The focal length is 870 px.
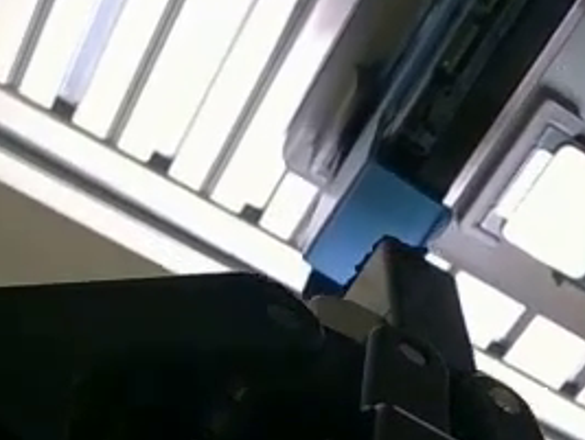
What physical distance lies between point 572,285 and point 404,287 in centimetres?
20.7

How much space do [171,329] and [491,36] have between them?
95mm

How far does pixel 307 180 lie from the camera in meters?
0.344

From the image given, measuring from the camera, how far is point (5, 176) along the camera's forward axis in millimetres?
366

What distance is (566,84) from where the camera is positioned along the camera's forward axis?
311 millimetres

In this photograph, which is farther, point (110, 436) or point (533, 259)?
point (533, 259)

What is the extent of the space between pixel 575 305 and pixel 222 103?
0.527ft

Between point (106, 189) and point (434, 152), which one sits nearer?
point (434, 152)

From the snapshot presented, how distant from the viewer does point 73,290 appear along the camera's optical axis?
10.0 centimetres

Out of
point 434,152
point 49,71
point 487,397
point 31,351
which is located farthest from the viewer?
point 49,71

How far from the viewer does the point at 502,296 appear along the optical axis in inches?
14.03

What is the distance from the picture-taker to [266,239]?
1.184 ft

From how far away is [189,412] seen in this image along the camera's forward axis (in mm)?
102

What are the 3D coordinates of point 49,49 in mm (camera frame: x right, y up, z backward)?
(-90, 63, -343)

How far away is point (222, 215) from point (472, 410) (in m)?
0.249

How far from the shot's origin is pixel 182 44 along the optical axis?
13.22 inches

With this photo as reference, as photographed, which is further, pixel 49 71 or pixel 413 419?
pixel 49 71

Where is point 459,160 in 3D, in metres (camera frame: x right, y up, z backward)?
(0.033, 0.012, -0.174)

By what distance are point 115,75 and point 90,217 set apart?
61 mm

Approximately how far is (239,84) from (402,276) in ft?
0.649

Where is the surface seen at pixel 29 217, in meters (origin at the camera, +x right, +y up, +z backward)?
(-0.108, 0.000, -0.374)

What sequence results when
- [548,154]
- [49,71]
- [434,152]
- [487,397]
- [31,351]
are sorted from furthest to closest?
1. [49,71]
2. [548,154]
3. [434,152]
4. [487,397]
5. [31,351]

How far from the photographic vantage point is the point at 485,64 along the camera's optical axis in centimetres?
16.8
